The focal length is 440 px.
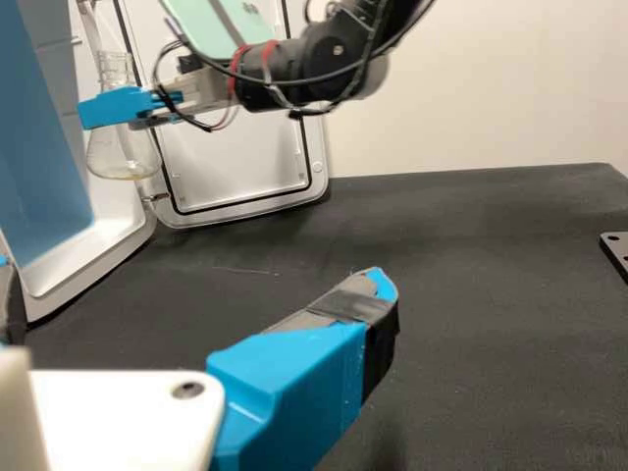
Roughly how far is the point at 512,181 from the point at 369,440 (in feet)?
1.62

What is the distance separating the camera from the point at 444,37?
25.22 inches

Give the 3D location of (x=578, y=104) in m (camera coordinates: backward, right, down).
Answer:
(-0.646, 0.386, -0.192)

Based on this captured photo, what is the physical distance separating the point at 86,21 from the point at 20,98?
117 millimetres

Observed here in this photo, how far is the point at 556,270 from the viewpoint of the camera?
40.2cm

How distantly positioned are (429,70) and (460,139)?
0.12 meters

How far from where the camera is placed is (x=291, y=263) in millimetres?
488

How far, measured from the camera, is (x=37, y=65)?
52.6 centimetres

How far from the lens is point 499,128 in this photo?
0.68 metres

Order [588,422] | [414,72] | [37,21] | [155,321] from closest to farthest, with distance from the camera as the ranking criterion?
[588,422]
[155,321]
[37,21]
[414,72]

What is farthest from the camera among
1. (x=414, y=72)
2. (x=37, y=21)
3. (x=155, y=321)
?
(x=414, y=72)

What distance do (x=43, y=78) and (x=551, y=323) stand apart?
23.51 inches

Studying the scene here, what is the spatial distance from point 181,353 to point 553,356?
0.28 metres

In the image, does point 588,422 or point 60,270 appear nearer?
point 588,422

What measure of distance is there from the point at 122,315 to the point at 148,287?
5.4cm

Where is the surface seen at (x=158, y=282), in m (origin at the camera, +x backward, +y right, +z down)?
(-0.491, -0.171, 0.050)

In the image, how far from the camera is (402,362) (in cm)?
31.7

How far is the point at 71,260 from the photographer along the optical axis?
507 millimetres

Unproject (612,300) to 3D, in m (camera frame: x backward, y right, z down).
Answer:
(-0.352, 0.237, 0.050)

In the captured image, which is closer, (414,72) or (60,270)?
(60,270)

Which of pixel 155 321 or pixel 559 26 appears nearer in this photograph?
pixel 155 321

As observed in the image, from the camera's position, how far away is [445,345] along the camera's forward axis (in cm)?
32.8

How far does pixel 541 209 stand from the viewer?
0.53 meters
